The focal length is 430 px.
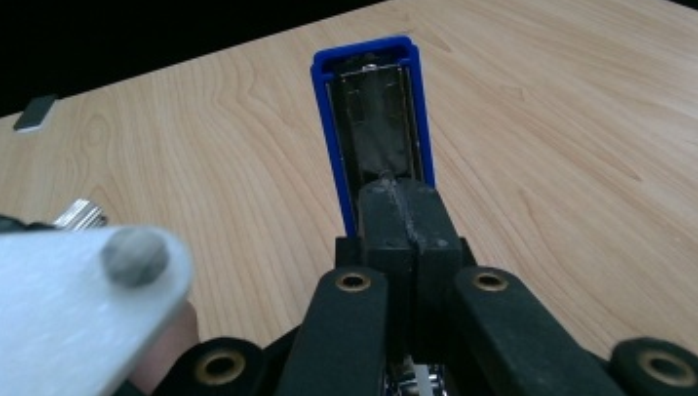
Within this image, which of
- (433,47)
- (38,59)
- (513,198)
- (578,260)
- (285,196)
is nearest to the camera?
(578,260)

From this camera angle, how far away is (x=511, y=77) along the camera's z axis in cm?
30.1

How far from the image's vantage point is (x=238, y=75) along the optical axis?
0.357 m

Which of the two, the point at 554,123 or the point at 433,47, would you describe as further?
the point at 433,47

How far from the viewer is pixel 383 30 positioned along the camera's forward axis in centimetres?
37.8

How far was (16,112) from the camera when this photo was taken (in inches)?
18.16

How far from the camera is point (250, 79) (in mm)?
351

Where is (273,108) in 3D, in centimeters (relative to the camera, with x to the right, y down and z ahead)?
(-5.5, -6.7, 31.5)

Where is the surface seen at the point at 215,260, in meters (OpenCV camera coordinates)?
(-0.069, 0.032, 0.222)

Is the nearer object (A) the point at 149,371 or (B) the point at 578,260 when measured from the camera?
(A) the point at 149,371

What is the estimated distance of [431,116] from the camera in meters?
0.282

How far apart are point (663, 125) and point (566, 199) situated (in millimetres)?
91

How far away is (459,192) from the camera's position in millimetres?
231

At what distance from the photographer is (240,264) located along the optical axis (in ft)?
0.718

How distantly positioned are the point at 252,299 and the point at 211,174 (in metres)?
0.102

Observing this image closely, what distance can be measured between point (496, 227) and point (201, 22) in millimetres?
463

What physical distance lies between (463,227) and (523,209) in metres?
0.033

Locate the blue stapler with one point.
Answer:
(369,116)
